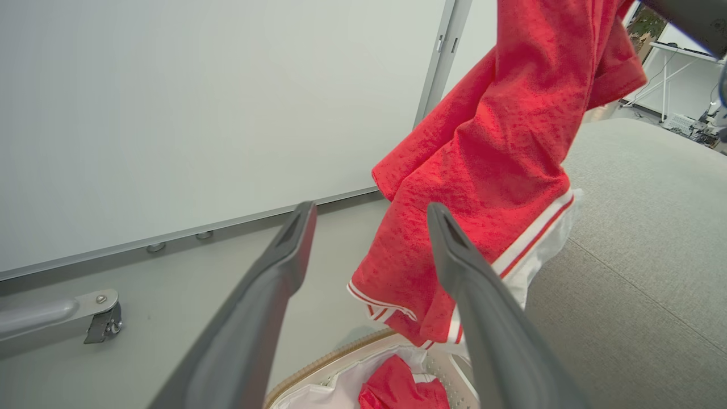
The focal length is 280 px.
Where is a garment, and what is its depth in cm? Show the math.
Location: (478, 158)
Edges: (429, 114), (577, 208)
Size in pixels = √((577 − 429)² + (208 − 114)²) = 175 px
Actual size ≈ 12.3 cm
Depth = focal length × actual size / size in pixels = 280 × 12.3 / 175 = 19.7 cm
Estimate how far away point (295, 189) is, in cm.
68.9
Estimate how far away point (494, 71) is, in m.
0.18
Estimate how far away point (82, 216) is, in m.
0.47
